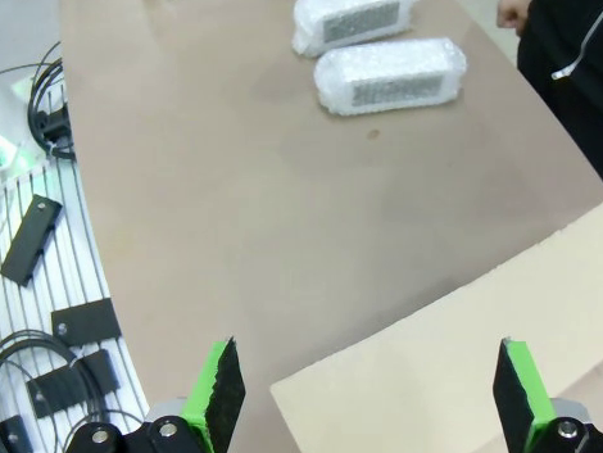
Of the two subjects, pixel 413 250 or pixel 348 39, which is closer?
pixel 413 250

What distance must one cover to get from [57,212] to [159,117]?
0.898 feet

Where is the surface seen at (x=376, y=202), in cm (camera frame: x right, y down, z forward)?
(8.4, -2.7, 51.3)

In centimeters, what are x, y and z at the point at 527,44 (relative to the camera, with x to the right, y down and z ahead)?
(39.0, -31.9, 69.8)

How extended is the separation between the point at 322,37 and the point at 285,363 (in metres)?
0.396

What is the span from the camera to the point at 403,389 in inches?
12.70

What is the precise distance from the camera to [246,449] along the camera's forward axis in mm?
423

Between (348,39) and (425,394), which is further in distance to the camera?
(348,39)

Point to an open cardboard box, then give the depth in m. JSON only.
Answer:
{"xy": [457, 368], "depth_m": 0.326}

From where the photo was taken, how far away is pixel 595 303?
1.101 ft

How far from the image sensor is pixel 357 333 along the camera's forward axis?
1.508ft

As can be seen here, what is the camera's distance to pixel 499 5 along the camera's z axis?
74.3 cm

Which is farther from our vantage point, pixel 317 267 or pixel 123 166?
pixel 123 166

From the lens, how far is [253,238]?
506 mm

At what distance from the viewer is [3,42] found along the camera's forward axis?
1935 millimetres

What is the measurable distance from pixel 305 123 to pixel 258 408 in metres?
0.333

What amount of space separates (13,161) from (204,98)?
424 millimetres

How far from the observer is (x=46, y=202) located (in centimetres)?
69.1
